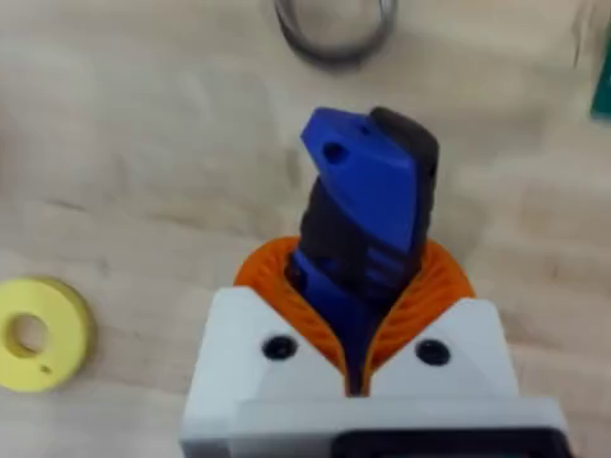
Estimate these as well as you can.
1. What depth would a depth sensor at the camera report for the spot at (372,181), in m? Just the number.
0.148
2. What's the distance from my viewpoint to the spot at (597,31), in m? Just the number.
0.359
3. Compute the depth of the spot at (396,45) in camera coordinates. Measure in m. Just the number.
0.365
4. What distance separates the spot at (73,377) from the camera, in m? Just the number.
0.401
5. At what distance from the camera does the spot at (200,132) appear, in m? Just the number.
0.378
